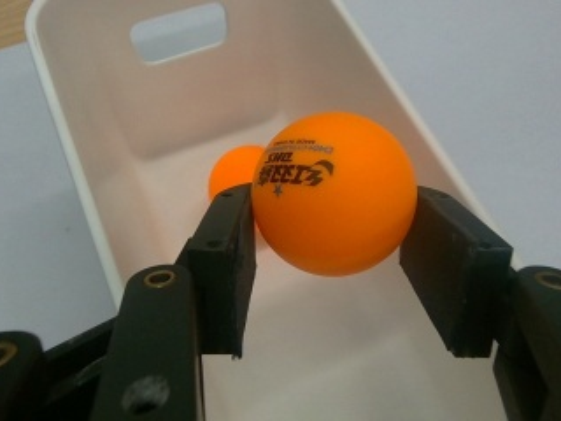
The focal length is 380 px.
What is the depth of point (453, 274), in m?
0.076
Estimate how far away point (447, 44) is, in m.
0.258
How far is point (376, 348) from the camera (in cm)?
17.8
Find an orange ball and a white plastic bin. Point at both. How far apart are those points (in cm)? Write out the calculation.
Orange ball: at (333, 181), depth: about 6.9 cm
White plastic bin: at (269, 62), depth: about 18.8 cm
Difference across the image: about 7.1 cm
Depth difference = 18.8 - 6.9 = 11.9 cm
Distance = sqrt(difference across the image^2 + depth difference^2) = sqrt(7.1^2 + 11.9^2) = 13.9 cm
